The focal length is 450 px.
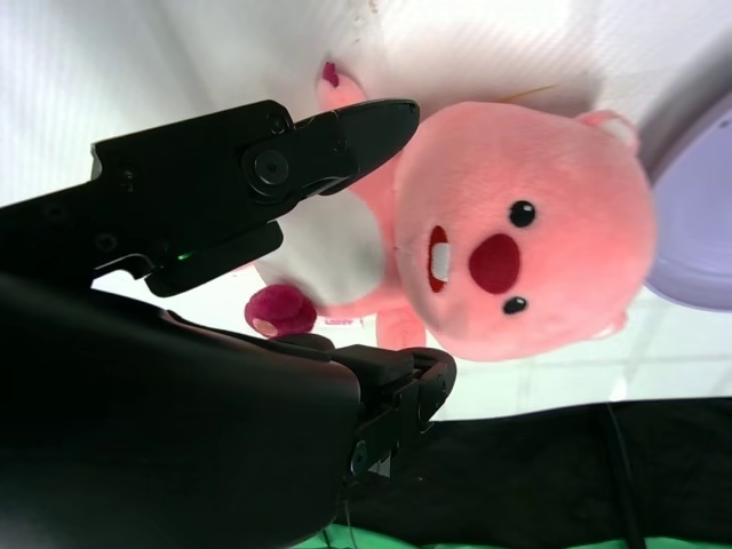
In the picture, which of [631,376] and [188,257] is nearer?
[188,257]

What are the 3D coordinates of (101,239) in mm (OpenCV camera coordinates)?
(-41, -6, 69)

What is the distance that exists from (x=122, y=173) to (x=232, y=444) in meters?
0.04

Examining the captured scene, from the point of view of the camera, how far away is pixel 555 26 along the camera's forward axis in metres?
0.19

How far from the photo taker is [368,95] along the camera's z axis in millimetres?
213

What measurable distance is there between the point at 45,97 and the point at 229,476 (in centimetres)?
23.9

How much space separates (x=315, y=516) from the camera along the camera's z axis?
8.1cm

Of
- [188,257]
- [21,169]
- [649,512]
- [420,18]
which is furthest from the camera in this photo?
[649,512]

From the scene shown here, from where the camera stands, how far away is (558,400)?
0.45m

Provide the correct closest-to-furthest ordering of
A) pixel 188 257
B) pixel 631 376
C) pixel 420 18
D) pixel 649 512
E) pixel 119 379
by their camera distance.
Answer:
pixel 119 379
pixel 188 257
pixel 420 18
pixel 631 376
pixel 649 512

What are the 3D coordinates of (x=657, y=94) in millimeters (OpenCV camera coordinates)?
(133, -85, 205)

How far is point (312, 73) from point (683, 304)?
0.918 feet

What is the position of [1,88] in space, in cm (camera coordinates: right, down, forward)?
(-17.8, -9.2, 21.6)

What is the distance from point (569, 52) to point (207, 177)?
18.0cm

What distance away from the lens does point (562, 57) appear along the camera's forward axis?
0.20 metres

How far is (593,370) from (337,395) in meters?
0.38

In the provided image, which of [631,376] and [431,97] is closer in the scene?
[431,97]

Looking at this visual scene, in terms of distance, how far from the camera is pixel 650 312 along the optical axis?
33.2 cm

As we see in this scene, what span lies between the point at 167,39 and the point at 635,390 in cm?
46.3

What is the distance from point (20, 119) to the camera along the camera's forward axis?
229 millimetres

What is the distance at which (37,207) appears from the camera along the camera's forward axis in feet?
0.21

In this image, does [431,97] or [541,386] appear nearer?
[431,97]

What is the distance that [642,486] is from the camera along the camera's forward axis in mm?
647
